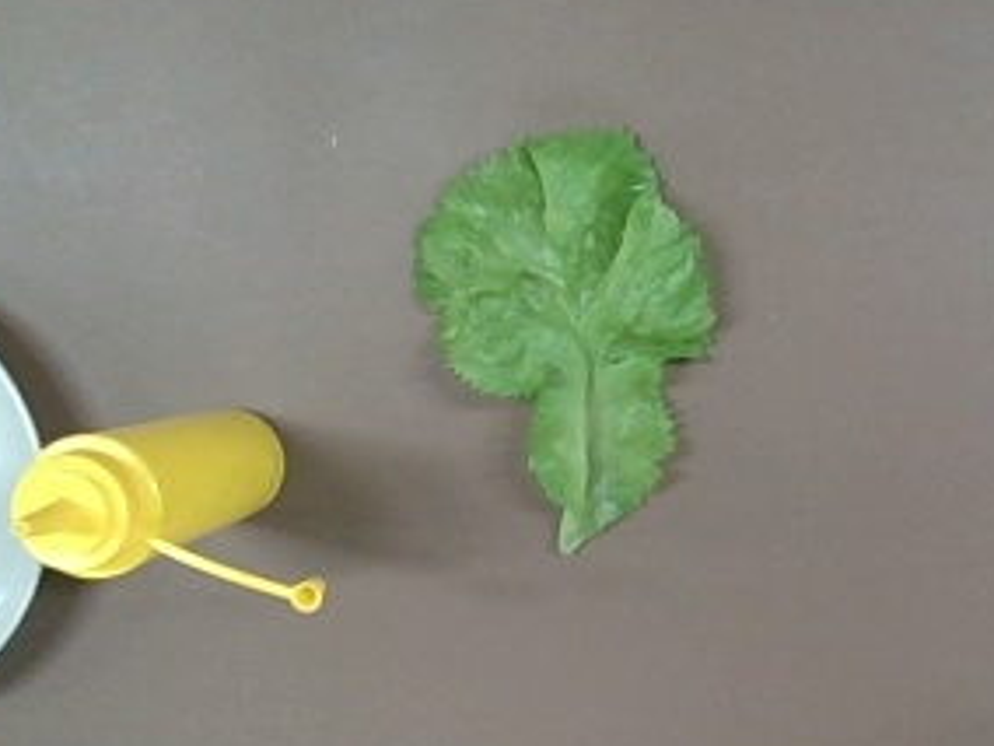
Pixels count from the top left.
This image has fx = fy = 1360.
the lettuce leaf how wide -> 0.106 m
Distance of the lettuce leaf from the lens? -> 0.554 m
